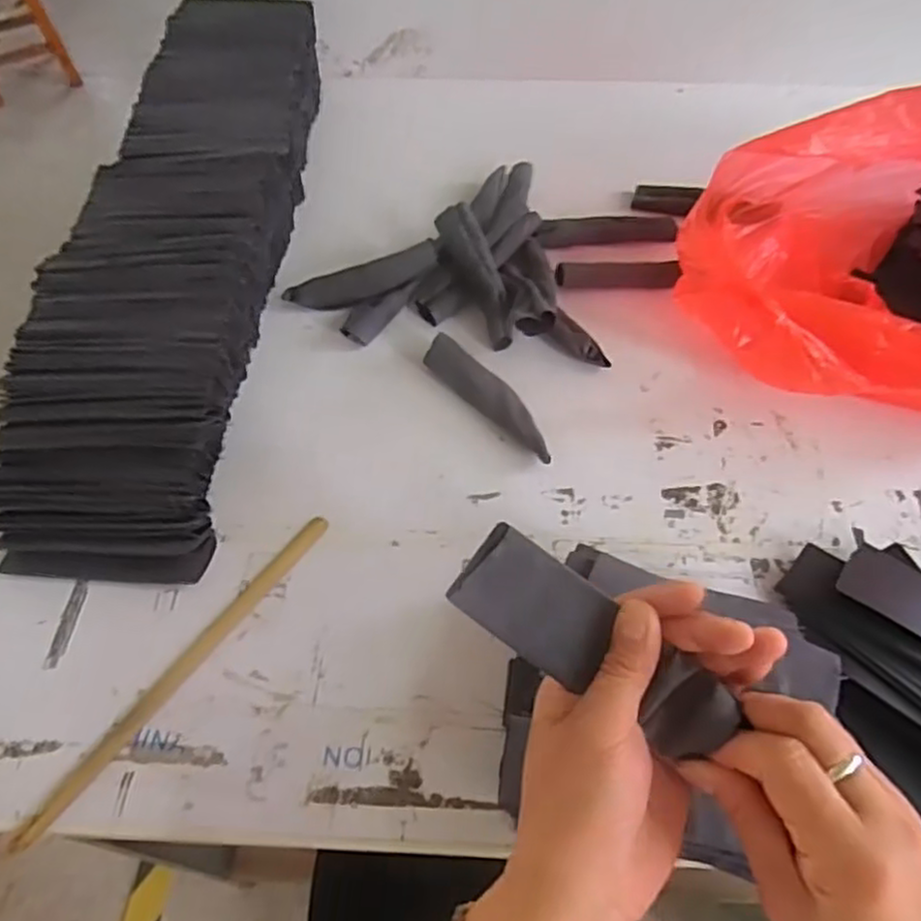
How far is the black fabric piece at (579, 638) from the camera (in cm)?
31.6
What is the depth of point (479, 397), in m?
0.587
